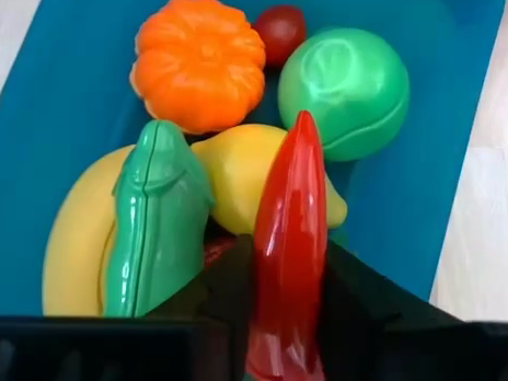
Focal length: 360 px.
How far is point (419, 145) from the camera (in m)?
0.164
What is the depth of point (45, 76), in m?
0.153
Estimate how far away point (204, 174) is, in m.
0.116
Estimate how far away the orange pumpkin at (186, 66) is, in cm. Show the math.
True size ≈ 4.8 cm
Opposite edges: (133, 66), (264, 66)
Apparent size = 264 - 133 = 131 px
Depth = focal length * true size / apparent size = 360 * 4.8 / 131 = 13.2 cm
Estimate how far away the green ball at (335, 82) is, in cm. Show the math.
True size ≈ 4.7 cm
Opposite edges: (296, 50), (396, 134)
Apparent size = sqrt((396 - 296)^2 + (134 - 50)^2) = 131 px
Depth = focal length * true size / apparent size = 360 * 4.7 / 131 = 12.9 cm
